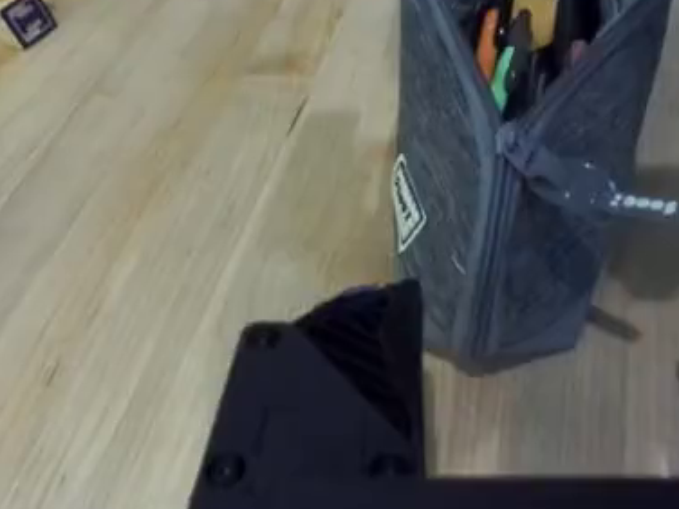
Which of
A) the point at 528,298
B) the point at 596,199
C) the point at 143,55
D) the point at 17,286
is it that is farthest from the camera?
the point at 143,55

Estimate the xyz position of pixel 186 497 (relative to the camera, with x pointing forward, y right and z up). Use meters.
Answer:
(0.255, -0.056, -0.090)

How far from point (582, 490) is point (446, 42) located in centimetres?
17.7

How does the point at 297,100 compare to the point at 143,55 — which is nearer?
the point at 297,100

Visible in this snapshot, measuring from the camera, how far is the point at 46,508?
0.870 ft

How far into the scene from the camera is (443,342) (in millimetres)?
248

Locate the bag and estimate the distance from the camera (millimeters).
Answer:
(475, 206), 214 millimeters

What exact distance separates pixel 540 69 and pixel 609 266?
10.2 cm

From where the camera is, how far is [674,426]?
230 mm

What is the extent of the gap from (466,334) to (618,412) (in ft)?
0.22

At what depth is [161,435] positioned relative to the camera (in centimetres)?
27.3

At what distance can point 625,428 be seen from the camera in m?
0.23

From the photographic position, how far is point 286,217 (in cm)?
32.8

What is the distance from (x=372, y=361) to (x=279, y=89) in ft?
0.89

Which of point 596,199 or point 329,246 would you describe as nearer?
point 596,199

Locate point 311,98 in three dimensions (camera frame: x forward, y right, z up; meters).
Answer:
(0.378, -0.015, 0.089)

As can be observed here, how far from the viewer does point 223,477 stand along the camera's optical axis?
123 mm

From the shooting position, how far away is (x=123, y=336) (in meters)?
0.30
